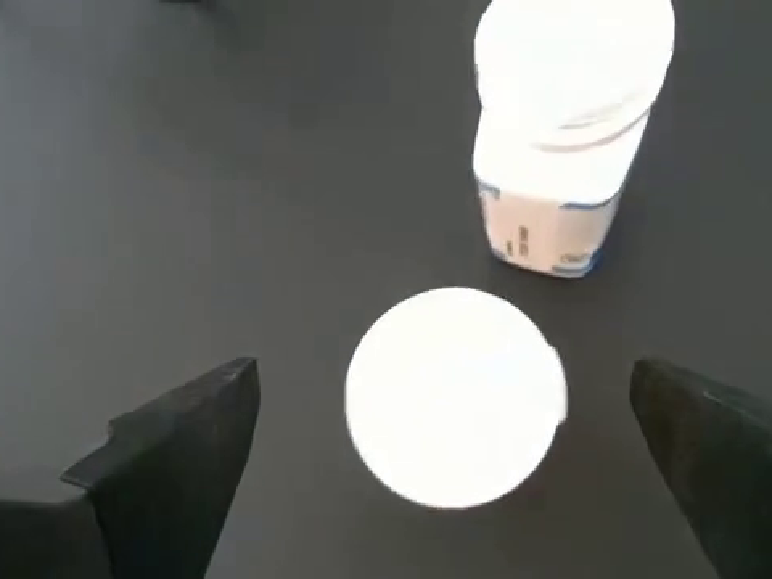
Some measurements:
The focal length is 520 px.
(1) Okay so which is closer to the fingers, the white bottle located at column 571, row 55 or the white cap located at column 457, row 380?
Solution: The white cap
